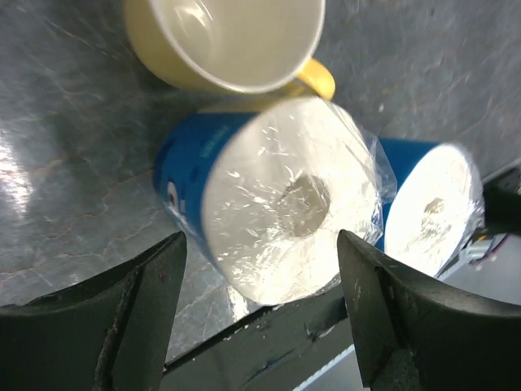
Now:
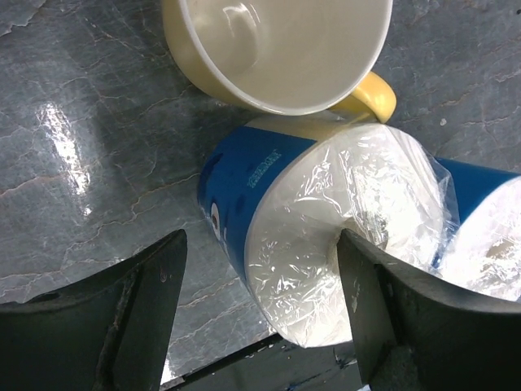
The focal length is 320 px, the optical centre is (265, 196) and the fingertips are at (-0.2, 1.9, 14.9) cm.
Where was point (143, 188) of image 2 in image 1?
[113, 180]
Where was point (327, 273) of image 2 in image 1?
[282, 235]
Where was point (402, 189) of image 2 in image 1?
[339, 154]
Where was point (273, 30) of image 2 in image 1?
[225, 27]
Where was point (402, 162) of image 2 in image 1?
[338, 130]
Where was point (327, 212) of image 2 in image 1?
[274, 175]
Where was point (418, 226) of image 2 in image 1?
[357, 187]
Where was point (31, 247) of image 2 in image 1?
[1, 246]
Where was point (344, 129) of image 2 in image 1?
[286, 101]
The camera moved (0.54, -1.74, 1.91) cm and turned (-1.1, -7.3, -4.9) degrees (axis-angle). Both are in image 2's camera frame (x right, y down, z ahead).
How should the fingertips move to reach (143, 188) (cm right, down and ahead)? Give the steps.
In image 1: (113, 180)
Lens distortion: small
Corrected for the turn = (113, 180) rotated by (1.1, 7.3, 4.9) degrees = (162, 164)
Shift in y = 164 - 188 = -24 px
Pixels from centre = 164 - 196 = -32 px
Depth = (focal length * move down - pixels from centre * move ahead) / shift = (320 * (-1.74) - (-32) * 1.91) / (-24) = (-556.8 - (-61.12)) / (-24) = -495.68 / (-24) = 20.7 cm
Right of the camera = (x - centre x) * depth / focal length = (143 - 265) * 20.7 / 320 = -7.9 cm
Down from the camera = (y - centre y) * depth / focal length = (188 - 196) * 20.7 / 320 = -0.5 cm
From the fingertips = (right, down, depth) - fingertips = (-7.9, -0.5, 20.7) - (-0.2, 1.9, 14.9) = (-7.7, -2.4, 5.8) cm
Between the fingers? no
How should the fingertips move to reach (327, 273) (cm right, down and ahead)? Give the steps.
In image 1: (282, 235)
Lens distortion: small
Corrected for the turn = (282, 235) rotated by (1.1, 7.3, 4.9) degrees = (320, 232)
Shift in y = 232 - 273 = -41 px
Pixels from centre = 232 - 196 = 36 px
Depth = (focal length * move down - pixels from centre * move ahead) / shift = (320 * (-1.74) - 36 * 1.91) / (-41) = (-556.8 - 68.76) / (-41) = -625.56 / (-41) = 15.3 cm
Right of the camera = (x - centre x) * depth / focal length = (327 - 265) * 15.3 / 320 = 3.0 cm
Down from the camera = (y - centre y) * depth / focal length = (273 - 196) * 15.3 / 320 = 3.7 cm
From the fingertips = (right, down, depth) - fingertips = (3.0, 3.7, 15.3) - (-0.2, 1.9, 14.9) = (3.2, 1.8, 0.4) cm
Between the fingers? maybe
